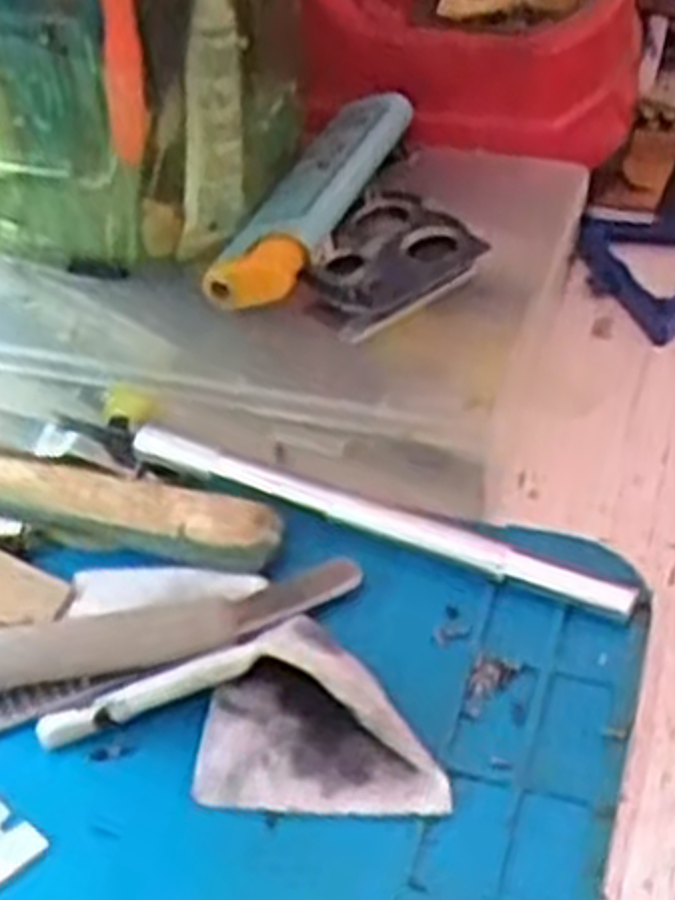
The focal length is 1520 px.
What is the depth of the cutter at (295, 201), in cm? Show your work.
Opposite edges: (401, 94), (225, 309)
Real span across the line of sight ≈ 6.6 cm
Apparent span = √((401 - 225)² + (309 - 94)²) = 278 px
Distance = focal length · real span / apparent span = 1520 · 6.6 / 278 = 36.1 cm
